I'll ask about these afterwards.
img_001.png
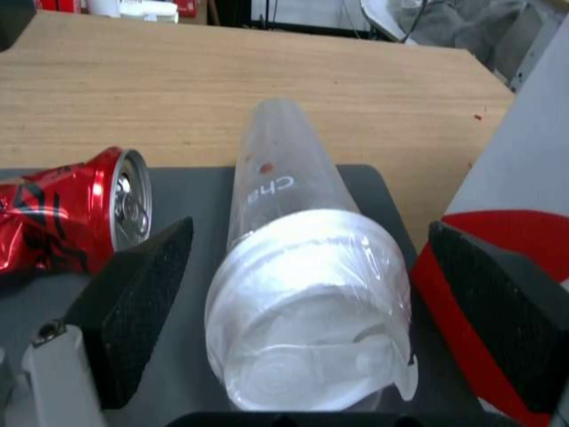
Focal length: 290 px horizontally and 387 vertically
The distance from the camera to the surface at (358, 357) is 113 mm.
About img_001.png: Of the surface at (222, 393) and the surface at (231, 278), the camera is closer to the surface at (231, 278).
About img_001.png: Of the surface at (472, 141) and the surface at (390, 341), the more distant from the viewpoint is the surface at (472, 141).
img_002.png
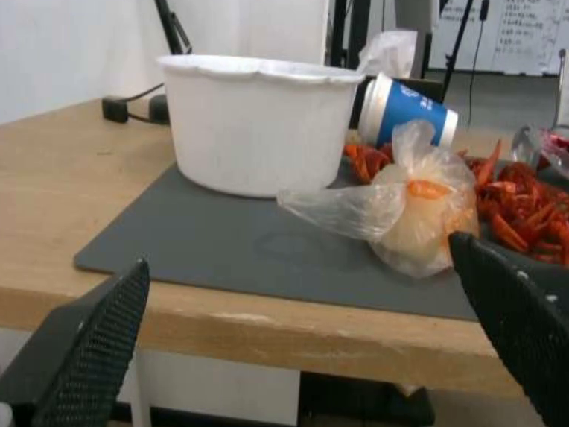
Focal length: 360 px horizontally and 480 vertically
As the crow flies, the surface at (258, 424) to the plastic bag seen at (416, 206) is 969 mm.
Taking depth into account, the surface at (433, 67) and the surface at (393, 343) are 2557 mm apart.
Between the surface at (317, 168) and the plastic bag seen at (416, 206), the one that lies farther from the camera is the surface at (317, 168).
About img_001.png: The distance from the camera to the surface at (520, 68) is 1060 mm.
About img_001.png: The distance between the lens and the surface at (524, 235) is 126 mm.
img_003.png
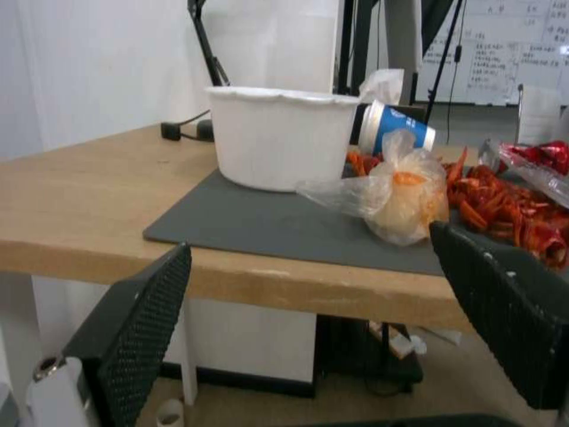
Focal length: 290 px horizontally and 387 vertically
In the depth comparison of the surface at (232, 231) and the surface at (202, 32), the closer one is the surface at (232, 231).
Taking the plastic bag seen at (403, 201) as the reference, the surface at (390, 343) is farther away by 998 mm.
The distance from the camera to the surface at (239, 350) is 1090 mm.
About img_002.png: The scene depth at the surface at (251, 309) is 217 mm.
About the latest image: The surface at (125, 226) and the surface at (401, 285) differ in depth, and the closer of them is the surface at (401, 285).
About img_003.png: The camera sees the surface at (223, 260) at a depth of 239 mm.
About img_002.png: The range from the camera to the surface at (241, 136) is 334 mm.
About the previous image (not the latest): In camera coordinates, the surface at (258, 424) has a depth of 1077 mm.
